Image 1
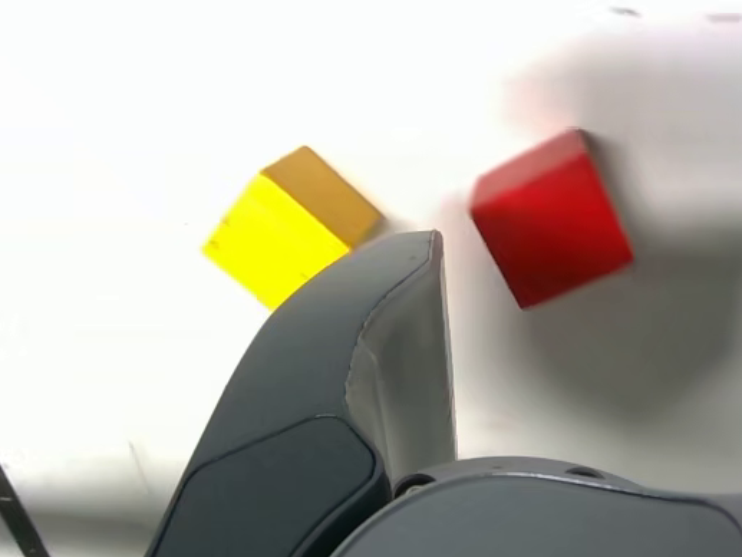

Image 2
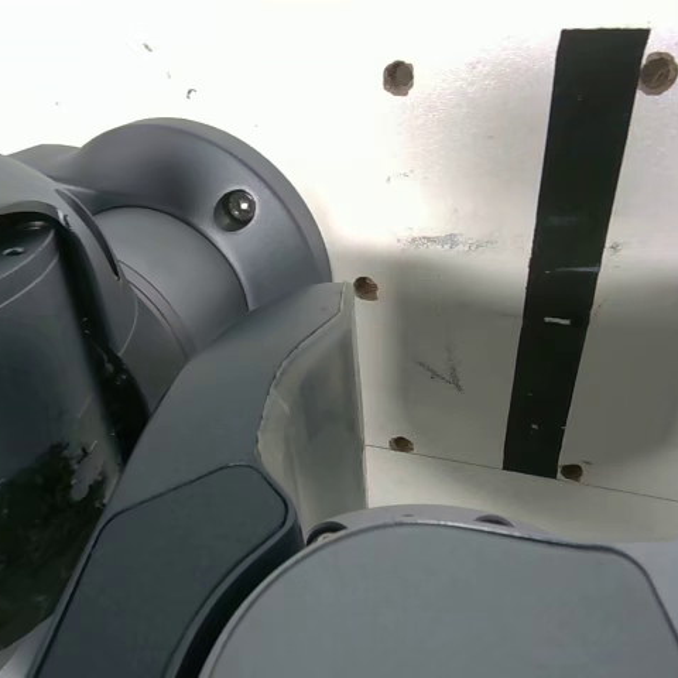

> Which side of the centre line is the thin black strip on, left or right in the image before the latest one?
Left
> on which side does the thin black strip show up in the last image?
Right
